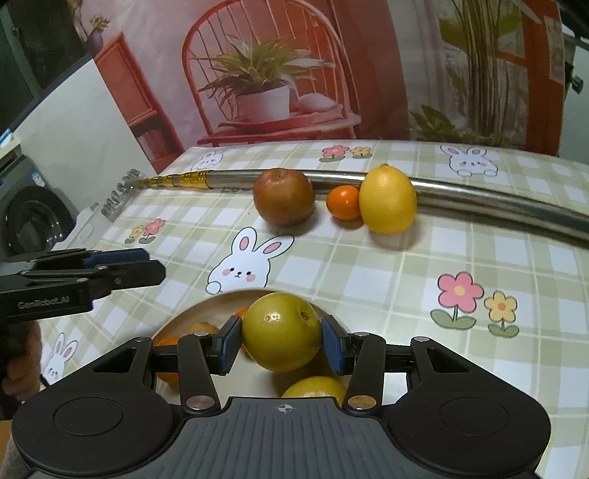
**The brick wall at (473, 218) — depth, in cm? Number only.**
No brick wall visible

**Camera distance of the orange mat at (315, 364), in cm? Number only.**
Not found

